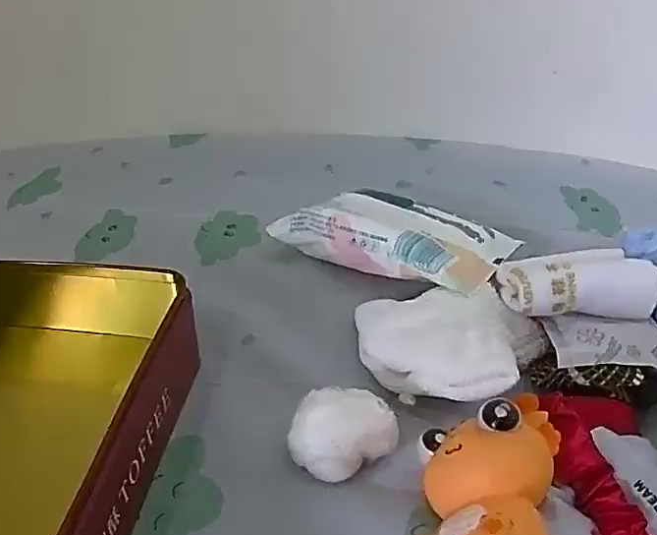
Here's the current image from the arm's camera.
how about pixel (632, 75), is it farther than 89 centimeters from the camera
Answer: No
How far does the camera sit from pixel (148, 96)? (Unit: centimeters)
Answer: 53.6
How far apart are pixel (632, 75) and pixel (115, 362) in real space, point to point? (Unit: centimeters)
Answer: 45.2
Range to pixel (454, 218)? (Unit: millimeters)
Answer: 370
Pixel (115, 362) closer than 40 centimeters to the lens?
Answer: Yes
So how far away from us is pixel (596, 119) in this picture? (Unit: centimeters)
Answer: 47.8
